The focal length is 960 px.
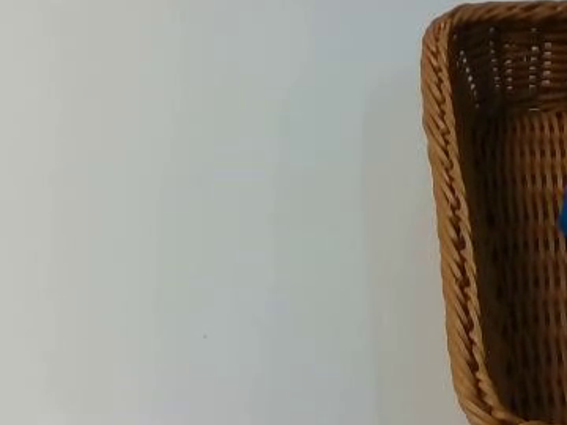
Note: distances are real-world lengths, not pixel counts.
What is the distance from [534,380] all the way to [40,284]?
0.26 m

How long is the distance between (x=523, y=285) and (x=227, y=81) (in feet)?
0.82

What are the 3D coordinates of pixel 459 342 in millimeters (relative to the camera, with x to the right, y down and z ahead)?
(75, 55, 407)

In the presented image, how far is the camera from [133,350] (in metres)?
0.49

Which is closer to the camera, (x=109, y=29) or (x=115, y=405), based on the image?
(x=115, y=405)

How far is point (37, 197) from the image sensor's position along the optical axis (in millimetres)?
571

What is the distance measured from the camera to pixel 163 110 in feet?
2.04

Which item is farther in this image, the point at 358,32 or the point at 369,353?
the point at 358,32

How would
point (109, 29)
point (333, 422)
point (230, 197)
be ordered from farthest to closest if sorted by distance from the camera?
point (109, 29)
point (230, 197)
point (333, 422)

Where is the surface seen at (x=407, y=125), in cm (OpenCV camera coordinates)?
(7.6, -5.4, 60.2)

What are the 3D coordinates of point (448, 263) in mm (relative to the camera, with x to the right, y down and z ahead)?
(75, 23, 439)

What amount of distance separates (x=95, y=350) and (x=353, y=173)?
0.18 metres

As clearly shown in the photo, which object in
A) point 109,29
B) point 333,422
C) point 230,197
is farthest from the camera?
point 109,29

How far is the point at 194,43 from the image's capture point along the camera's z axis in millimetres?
673

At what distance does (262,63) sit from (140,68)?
0.08 m

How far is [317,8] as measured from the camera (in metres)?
0.69

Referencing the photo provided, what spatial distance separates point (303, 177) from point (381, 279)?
9.2 centimetres

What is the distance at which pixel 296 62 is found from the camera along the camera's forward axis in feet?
2.14

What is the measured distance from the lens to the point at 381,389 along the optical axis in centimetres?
46.4

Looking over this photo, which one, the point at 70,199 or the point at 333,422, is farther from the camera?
the point at 70,199

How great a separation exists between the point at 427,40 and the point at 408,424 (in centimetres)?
22.3

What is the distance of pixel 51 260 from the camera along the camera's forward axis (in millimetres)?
535

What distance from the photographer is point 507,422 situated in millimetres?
377
